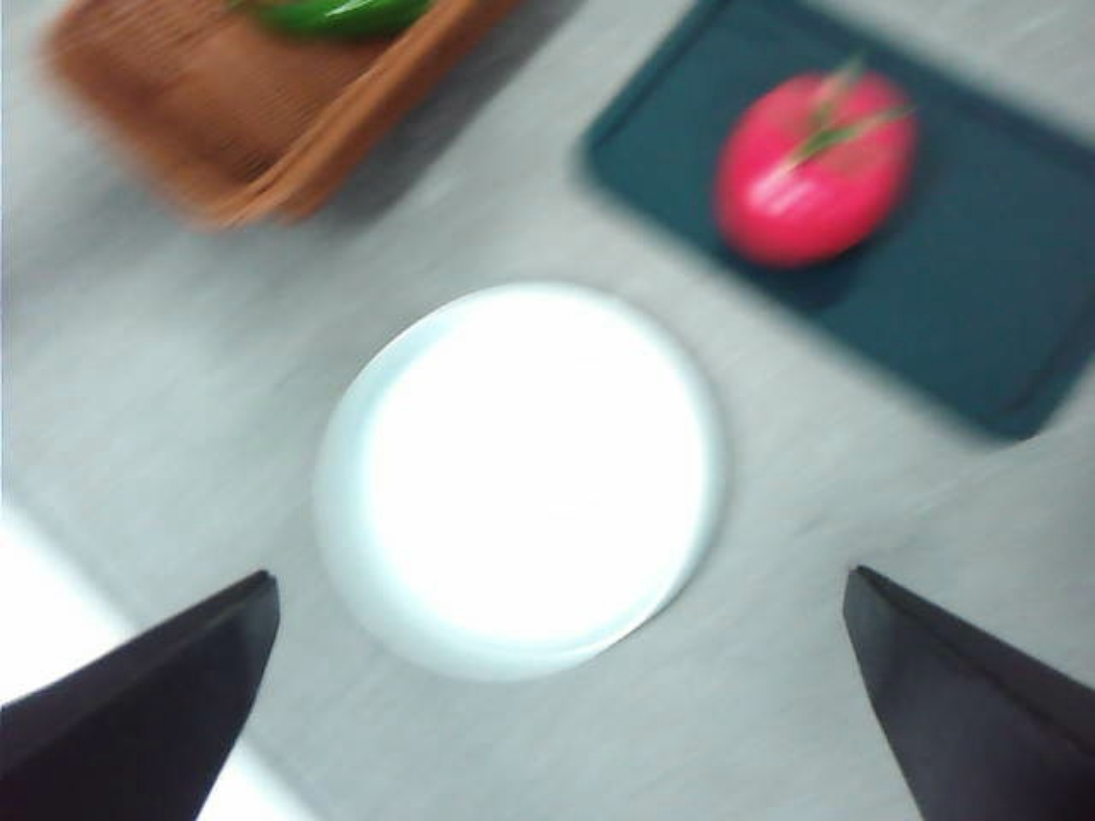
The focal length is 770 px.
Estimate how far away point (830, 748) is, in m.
0.330
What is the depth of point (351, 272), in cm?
43.2
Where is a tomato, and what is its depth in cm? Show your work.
Position in the image: (815, 163)
Edge pixels: (753, 105), (876, 228)
Size in the image = √((876 - 753)² + (228 - 105)²) = 174 px
Actual size ≈ 7.8 cm
Depth = focal length · actual size / size in the image = 770 · 7.8 / 174 = 34.5 cm
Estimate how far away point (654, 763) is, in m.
0.340
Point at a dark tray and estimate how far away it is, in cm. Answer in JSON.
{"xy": [970, 295], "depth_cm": 36.9}
